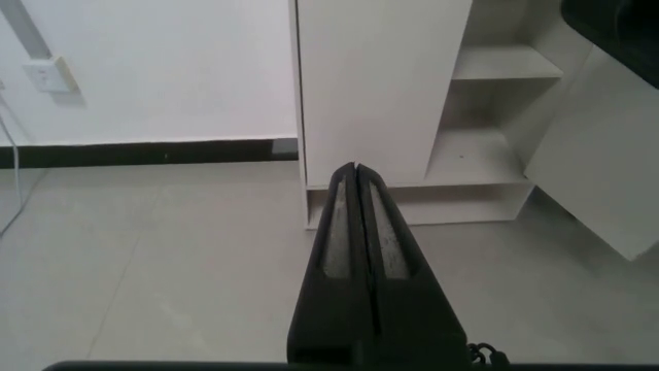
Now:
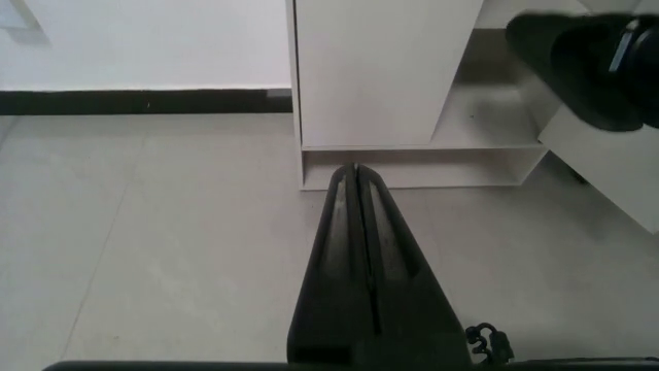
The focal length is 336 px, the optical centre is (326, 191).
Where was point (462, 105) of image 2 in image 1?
[452, 147]
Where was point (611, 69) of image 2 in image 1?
moved
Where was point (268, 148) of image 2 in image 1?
[275, 192]
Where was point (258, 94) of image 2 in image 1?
[266, 143]
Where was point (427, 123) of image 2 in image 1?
[420, 162]
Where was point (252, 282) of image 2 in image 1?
[260, 317]
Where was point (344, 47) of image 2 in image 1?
[342, 97]
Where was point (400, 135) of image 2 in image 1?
[396, 174]
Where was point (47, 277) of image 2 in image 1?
[64, 315]
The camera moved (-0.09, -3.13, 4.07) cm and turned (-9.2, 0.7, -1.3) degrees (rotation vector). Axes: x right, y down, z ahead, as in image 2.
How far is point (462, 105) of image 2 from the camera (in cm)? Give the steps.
In image 1: (452, 147)
Lens distortion: small
With the camera's turn undone = (452, 147) rotated by (9.2, -0.7, 1.3) degrees = (453, 94)
Parallax in y = 94 - 105 = -11 px
Pixels from centre = 94 - 191 = -97 px
Depth = (focal length × move down - pixels from centre × move ahead) / parallax = (336 × (-3.13) - (-97) × 4.07) / (-11) = (-1051.68 - (-394.79)) / (-11) = -656.89 / (-11) = 59.7 cm
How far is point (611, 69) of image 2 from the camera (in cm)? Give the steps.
In image 1: it moved, so can't triangulate
Depth by eye ≈ 28.5 cm
